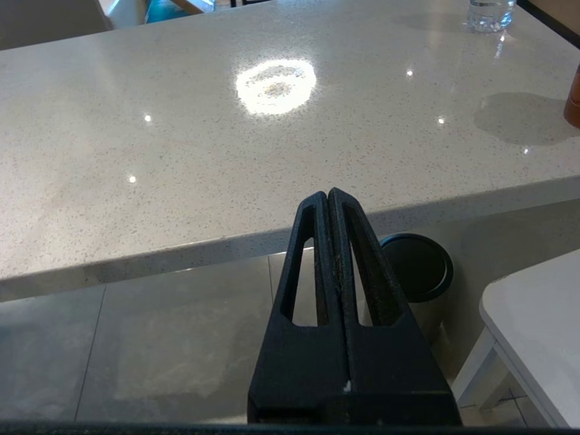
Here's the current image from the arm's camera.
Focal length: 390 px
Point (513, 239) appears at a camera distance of 27.2in.
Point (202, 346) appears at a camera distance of 47.3in.
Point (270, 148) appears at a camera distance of 18.4in.
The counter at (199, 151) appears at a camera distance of 19.0in.
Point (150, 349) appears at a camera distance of 47.8in.
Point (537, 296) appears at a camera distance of 16.0in.
